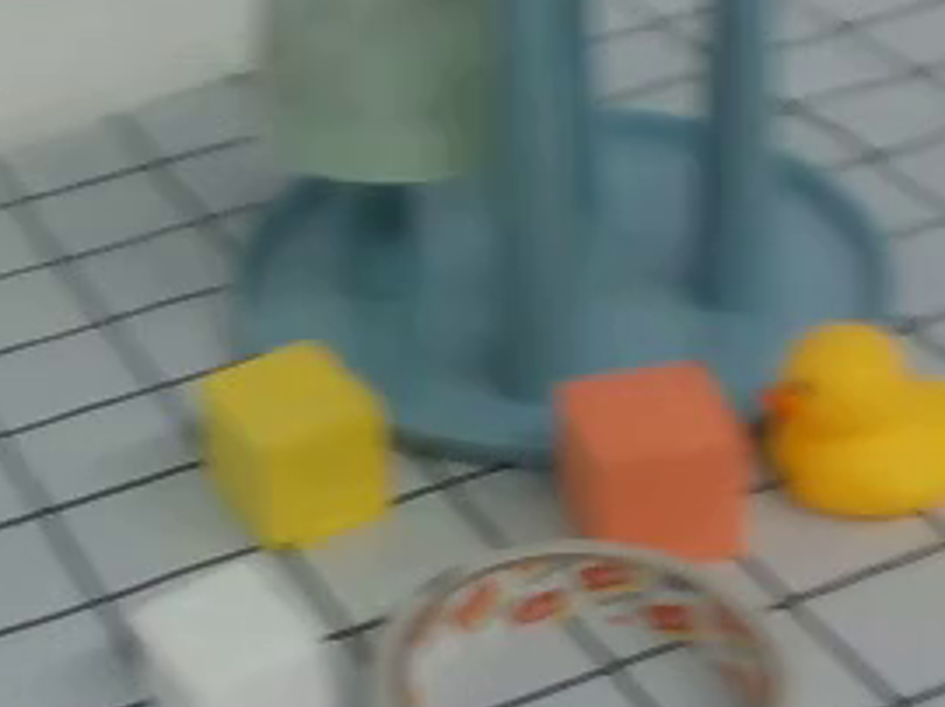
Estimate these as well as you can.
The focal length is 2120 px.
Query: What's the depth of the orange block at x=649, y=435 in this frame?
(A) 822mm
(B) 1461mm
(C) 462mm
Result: (C) 462mm
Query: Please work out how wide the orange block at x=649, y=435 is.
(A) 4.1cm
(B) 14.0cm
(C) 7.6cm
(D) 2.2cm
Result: (A) 4.1cm
